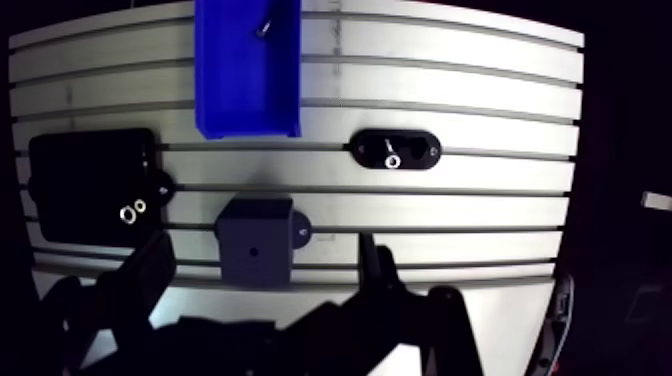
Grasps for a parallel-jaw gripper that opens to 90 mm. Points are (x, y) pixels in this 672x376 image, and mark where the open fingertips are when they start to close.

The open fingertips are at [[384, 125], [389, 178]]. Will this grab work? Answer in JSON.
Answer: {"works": true}

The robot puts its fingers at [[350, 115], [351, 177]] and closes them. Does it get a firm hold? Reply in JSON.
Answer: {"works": false, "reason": "slips"}

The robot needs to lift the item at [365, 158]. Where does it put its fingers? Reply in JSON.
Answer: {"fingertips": [[391, 183], [397, 119]]}

